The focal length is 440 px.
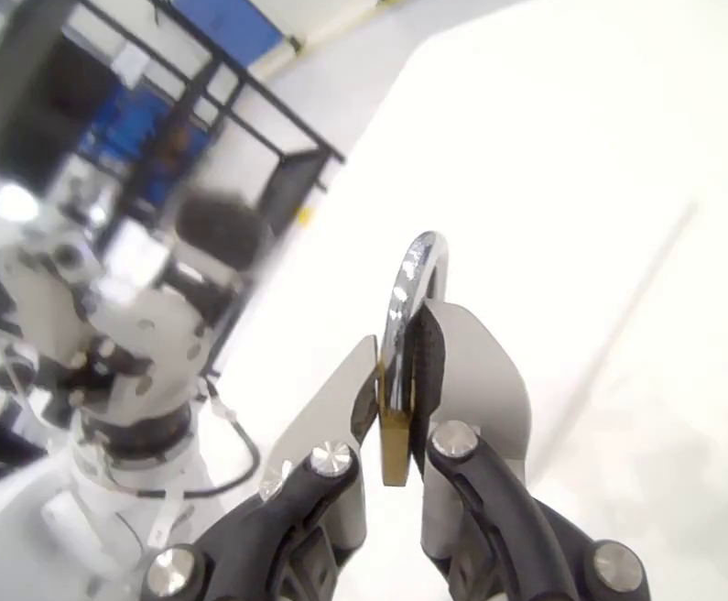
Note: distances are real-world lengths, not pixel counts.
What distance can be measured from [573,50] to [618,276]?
0.222 meters

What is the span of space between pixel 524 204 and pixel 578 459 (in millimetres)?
188

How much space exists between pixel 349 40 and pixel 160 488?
3.373 meters

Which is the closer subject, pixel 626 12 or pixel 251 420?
pixel 626 12

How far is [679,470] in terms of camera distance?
0.561ft

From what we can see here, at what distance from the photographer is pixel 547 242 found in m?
0.287

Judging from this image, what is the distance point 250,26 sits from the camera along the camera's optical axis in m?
3.758

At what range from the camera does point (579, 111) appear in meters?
0.319

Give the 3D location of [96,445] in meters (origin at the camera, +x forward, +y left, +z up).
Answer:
(0.275, 0.163, -0.088)

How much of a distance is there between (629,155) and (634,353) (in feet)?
0.440

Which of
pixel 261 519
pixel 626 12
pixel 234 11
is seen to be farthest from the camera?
pixel 234 11

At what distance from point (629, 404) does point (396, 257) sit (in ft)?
0.826

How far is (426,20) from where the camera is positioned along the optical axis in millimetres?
2341

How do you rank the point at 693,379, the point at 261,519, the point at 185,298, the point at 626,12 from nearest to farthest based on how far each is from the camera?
1. the point at 261,519
2. the point at 693,379
3. the point at 185,298
4. the point at 626,12

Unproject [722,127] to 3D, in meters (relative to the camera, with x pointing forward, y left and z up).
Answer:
(0.228, -0.198, 0.098)

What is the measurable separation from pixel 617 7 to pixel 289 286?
42.3 centimetres

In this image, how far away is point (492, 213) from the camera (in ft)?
1.117

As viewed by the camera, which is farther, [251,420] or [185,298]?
[251,420]

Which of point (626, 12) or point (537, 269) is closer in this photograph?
point (537, 269)

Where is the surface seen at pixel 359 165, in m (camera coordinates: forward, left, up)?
(0.563, 0.003, 0.165)

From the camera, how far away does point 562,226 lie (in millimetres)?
282

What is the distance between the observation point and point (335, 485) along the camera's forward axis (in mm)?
78

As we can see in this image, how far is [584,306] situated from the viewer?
24.4 centimetres
